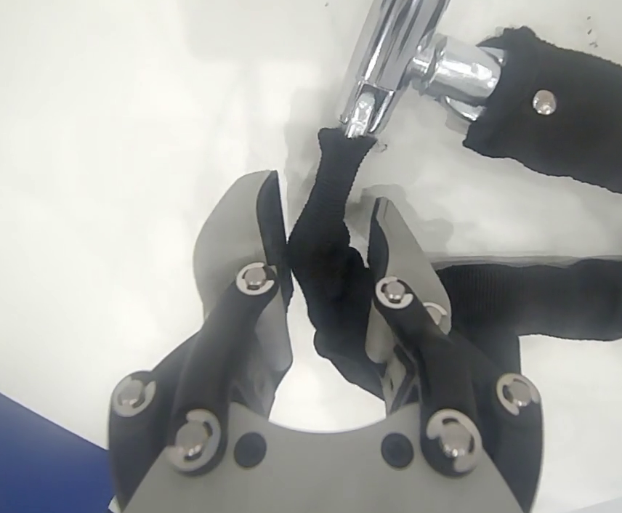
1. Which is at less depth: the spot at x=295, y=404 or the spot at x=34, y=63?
spot at x=34, y=63
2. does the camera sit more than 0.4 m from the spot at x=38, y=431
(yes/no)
Yes.
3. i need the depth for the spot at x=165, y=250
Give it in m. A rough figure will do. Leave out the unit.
0.18
